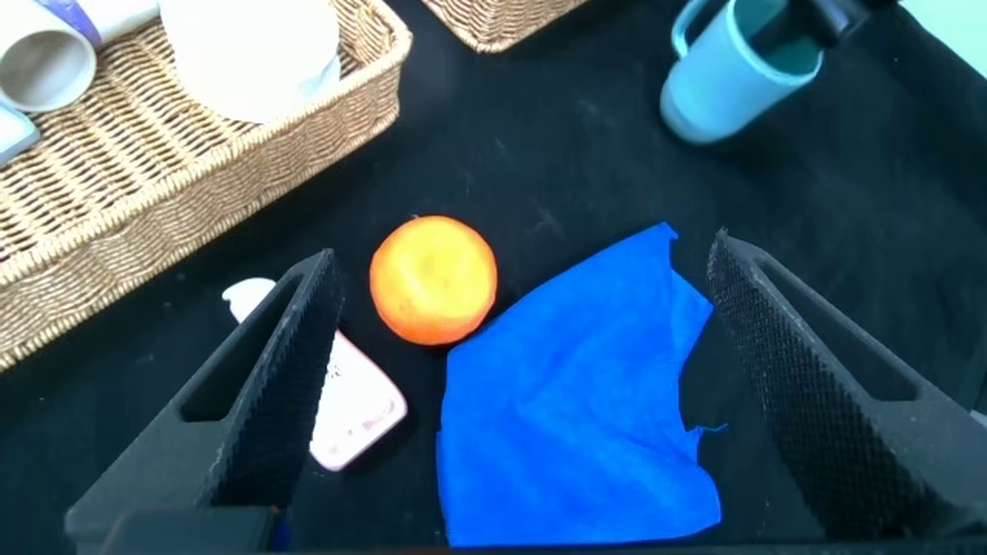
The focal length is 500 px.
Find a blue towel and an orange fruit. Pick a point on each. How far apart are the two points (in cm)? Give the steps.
Blue towel: pixel (571, 469), depth ≈ 26.9 cm
Orange fruit: pixel (434, 267), depth ≈ 27.2 cm
Difference in the image plane ≈ 13.2 cm
Depth difference = 27.2 - 26.9 = 0.3 cm
Distance = √(difference in the image plane² + depth difference²) = √(13.2² + 0.3²) = 13.2 cm
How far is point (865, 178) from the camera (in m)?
0.47
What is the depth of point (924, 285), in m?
0.44
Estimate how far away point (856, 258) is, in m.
0.43
